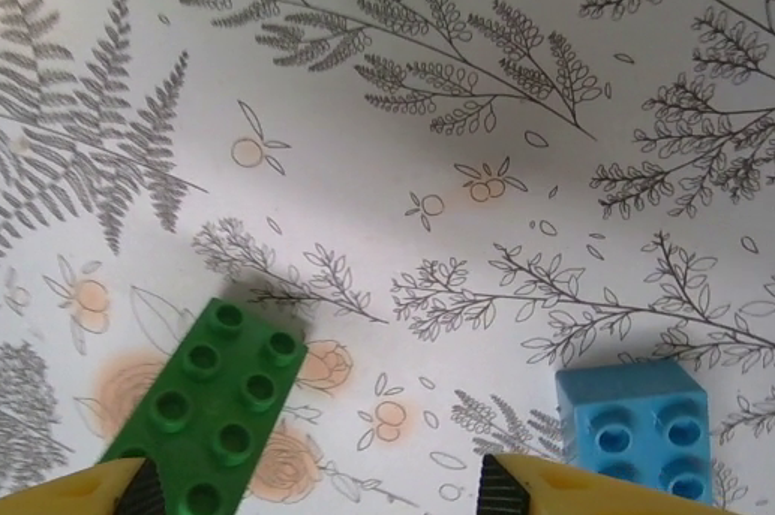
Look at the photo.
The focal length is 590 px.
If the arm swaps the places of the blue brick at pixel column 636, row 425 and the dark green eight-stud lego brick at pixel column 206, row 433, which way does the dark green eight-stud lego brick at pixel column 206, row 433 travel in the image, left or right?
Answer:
Right
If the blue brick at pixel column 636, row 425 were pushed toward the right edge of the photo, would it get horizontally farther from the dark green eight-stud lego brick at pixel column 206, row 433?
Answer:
Yes
